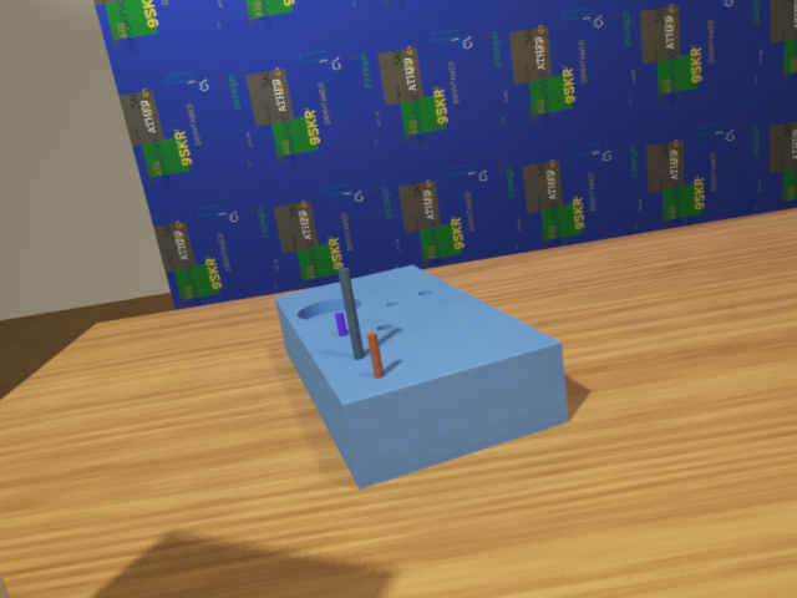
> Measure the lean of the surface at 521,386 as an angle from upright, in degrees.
0
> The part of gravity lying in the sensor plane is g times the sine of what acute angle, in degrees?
74
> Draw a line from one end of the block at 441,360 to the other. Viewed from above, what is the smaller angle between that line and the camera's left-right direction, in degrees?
71
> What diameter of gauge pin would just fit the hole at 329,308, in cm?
4
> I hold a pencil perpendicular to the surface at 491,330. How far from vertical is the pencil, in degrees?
0
